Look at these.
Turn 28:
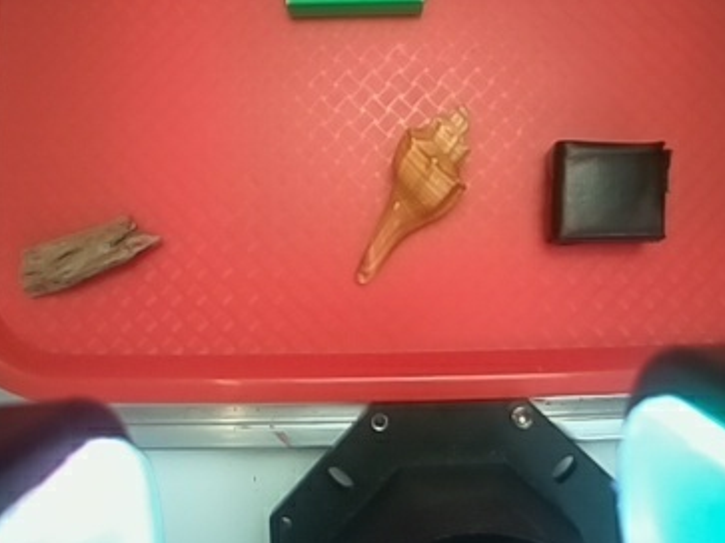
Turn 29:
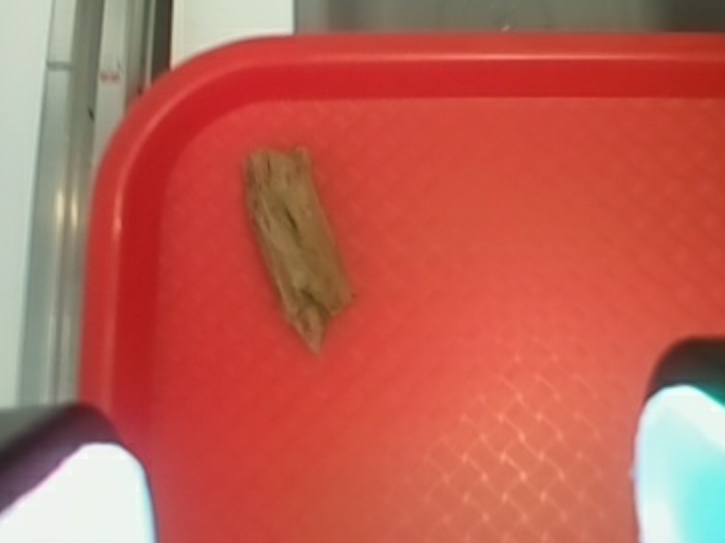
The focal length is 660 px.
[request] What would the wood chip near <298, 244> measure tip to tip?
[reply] about 6.1 cm
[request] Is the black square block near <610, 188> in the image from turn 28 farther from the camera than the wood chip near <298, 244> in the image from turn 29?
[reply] yes
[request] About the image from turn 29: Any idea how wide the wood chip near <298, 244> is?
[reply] about 2.3 cm
